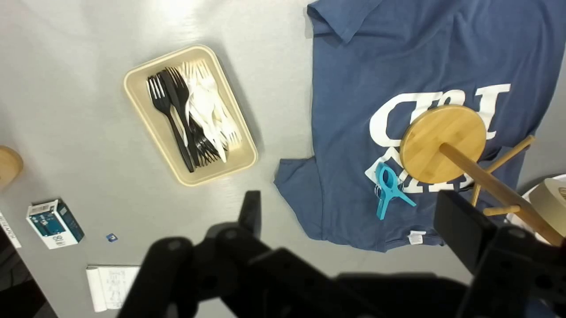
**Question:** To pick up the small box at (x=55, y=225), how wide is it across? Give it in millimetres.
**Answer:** approximately 73mm

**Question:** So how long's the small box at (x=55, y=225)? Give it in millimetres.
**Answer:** approximately 103mm

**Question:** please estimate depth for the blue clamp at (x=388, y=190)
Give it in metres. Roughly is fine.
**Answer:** approximately 0.67m

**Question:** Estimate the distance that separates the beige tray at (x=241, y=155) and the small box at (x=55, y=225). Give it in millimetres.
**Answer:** approximately 401mm

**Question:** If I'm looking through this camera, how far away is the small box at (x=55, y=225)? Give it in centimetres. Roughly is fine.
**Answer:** approximately 64cm

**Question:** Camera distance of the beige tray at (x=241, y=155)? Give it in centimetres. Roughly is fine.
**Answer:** approximately 60cm

